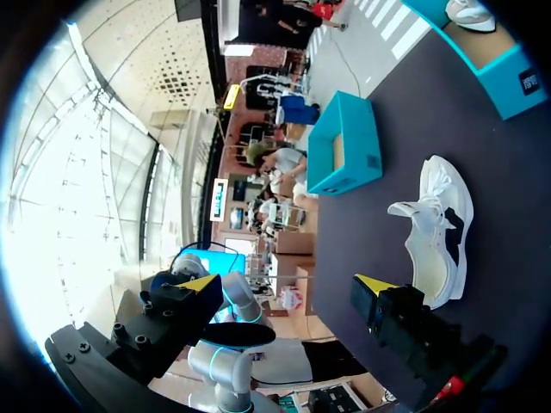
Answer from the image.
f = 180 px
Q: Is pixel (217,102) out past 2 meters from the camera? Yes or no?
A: yes
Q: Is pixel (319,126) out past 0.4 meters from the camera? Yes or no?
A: yes
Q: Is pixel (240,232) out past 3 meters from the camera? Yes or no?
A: yes
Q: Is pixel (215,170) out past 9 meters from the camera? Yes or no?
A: no
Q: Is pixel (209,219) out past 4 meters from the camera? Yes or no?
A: yes
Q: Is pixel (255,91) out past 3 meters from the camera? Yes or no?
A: yes
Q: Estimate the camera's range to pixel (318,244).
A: Pixel (318,244) sits about 1.00 meters away.
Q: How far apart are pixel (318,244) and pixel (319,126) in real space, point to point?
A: About 0.63 meters, straight-line.
